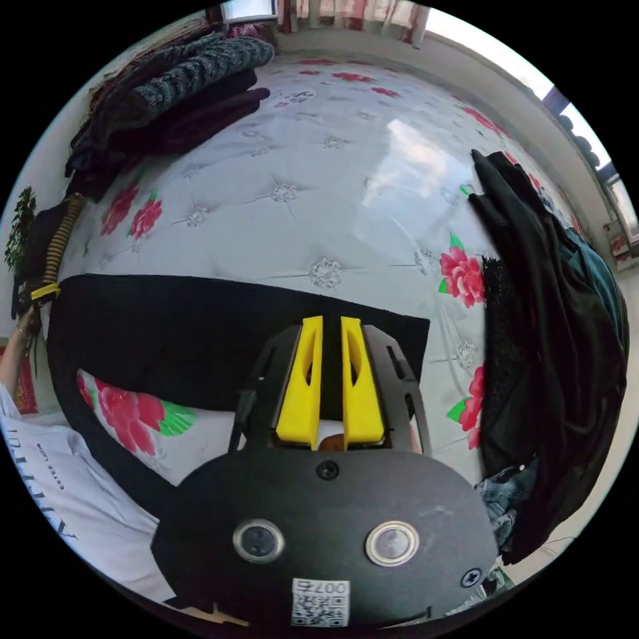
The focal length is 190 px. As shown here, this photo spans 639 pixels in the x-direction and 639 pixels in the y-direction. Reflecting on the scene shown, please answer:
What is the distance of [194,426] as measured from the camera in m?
0.247

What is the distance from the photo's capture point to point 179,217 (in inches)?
10.72

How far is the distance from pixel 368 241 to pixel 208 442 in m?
0.423

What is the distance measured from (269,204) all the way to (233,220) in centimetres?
6.7

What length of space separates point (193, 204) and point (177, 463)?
51.5 centimetres

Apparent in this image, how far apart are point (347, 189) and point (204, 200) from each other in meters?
0.278

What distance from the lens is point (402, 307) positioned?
259 millimetres

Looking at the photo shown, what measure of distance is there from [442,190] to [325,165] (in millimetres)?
250

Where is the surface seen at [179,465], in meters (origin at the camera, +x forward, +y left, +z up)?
(0.239, 0.277, -0.269)

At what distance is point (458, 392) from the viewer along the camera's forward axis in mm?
250

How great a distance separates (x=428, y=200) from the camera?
27.7 cm

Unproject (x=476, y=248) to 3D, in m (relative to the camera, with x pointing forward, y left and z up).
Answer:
(0.271, -0.307, 0.155)

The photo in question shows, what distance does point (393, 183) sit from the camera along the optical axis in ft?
0.913

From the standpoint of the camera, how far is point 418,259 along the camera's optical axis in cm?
26.6

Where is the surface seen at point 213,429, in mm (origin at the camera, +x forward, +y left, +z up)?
(248, 174, -166)

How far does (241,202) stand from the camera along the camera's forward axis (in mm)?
274

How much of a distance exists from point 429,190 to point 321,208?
0.235 m

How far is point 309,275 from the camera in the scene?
10.30 inches
